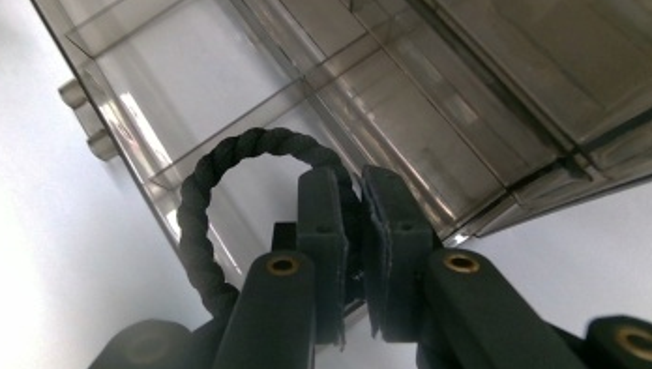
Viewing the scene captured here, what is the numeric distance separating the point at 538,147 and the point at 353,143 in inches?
3.02

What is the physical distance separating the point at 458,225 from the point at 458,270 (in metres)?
0.084

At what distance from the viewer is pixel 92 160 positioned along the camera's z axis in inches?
6.28

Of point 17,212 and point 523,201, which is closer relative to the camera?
point 523,201

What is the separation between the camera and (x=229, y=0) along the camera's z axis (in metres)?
0.174

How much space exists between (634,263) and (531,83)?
10.5 centimetres

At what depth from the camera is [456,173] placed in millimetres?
153

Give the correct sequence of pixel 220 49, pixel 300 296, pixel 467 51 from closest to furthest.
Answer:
pixel 300 296 → pixel 467 51 → pixel 220 49

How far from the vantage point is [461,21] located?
87mm

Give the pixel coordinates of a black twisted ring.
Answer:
[195, 223]

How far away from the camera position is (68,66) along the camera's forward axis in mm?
169

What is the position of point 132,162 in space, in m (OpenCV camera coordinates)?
(-0.077, -0.009, 0.157)

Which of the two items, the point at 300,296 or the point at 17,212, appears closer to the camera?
the point at 300,296

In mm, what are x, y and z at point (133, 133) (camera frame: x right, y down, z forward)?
(-78, -21, 162)

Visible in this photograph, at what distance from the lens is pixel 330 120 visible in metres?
0.160

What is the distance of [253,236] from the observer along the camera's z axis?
0.151m

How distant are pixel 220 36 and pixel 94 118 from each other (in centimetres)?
6.1

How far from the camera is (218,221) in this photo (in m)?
0.152
